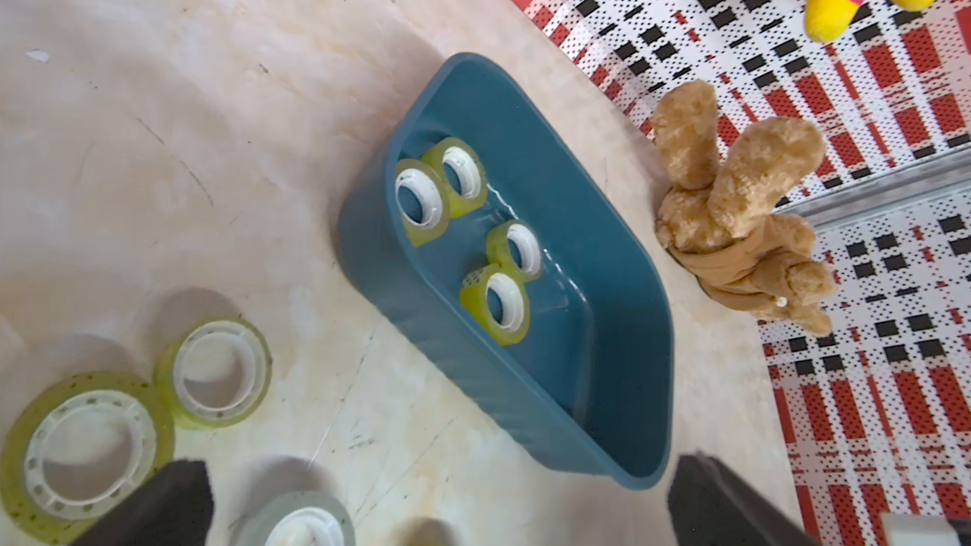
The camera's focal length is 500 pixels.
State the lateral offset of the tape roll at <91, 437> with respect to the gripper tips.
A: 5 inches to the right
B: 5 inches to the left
B
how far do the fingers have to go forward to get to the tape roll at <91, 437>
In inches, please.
2 inches
